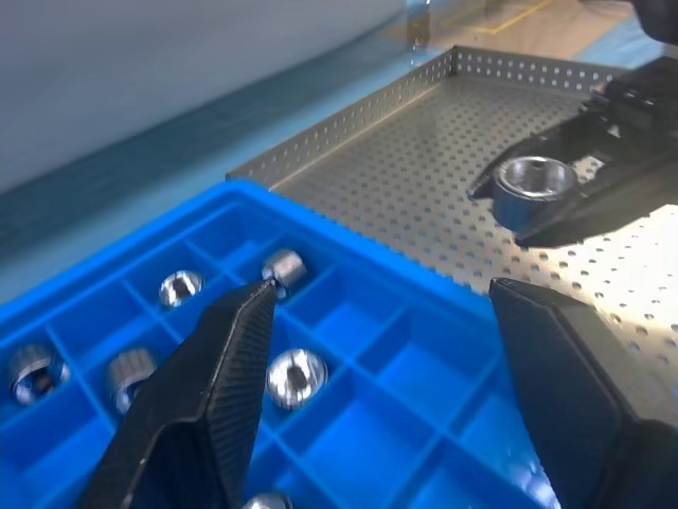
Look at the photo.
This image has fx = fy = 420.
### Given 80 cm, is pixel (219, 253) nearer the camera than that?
Yep.

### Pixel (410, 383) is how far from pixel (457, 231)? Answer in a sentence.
The distance from pixel (457, 231) to pixel (410, 383) is 15 cm.

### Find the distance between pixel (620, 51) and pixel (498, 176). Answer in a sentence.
The distance of pixel (620, 51) from pixel (498, 176) is about 56 cm.

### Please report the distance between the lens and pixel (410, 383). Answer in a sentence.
In this image, the depth of pixel (410, 383) is roughly 23 cm.

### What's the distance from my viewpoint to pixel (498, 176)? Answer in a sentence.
In camera coordinates, pixel (498, 176) has a depth of 19 cm.

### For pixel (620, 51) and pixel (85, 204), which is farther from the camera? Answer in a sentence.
Depth comparison of pixel (620, 51) and pixel (85, 204): the farther is pixel (620, 51).

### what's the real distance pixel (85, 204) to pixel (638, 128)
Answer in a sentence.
Going straight from pixel (85, 204) to pixel (638, 128) covers 48 cm.

